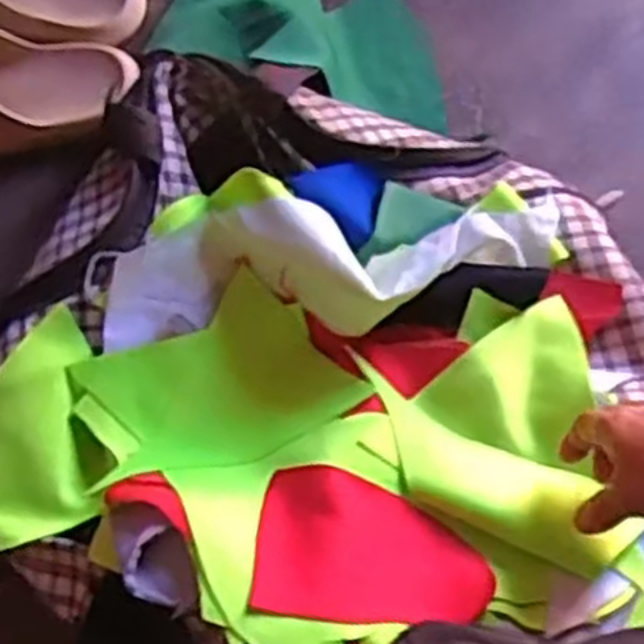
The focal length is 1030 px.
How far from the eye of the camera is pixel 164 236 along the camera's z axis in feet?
2.373

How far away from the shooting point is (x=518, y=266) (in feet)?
2.336

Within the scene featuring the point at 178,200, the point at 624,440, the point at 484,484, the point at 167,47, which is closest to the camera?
the point at 624,440

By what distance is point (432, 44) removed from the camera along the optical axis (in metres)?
0.851

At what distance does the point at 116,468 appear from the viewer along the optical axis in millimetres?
667

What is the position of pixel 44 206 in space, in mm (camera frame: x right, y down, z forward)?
(-216, -91, 805)

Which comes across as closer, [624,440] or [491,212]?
[624,440]

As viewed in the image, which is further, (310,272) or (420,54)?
(420,54)

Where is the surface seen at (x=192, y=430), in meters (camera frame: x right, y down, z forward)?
(-0.086, 0.072, 0.684)

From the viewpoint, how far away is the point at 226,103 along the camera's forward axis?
779mm

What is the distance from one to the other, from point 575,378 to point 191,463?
0.258 metres

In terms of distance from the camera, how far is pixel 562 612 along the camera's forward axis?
0.613m

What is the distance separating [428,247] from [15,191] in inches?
13.44

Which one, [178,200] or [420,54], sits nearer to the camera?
[178,200]

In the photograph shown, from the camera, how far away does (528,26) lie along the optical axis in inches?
34.26

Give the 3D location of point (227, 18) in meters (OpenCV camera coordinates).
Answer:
(-0.077, -0.249, 0.841)

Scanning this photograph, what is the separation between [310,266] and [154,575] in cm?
22.1

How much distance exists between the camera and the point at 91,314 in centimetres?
71.0

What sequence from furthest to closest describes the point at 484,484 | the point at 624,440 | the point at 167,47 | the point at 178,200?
the point at 167,47 → the point at 178,200 → the point at 484,484 → the point at 624,440

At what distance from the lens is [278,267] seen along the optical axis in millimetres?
706

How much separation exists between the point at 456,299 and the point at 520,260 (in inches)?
2.09

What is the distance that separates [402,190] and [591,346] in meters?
0.171

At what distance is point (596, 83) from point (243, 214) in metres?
0.341
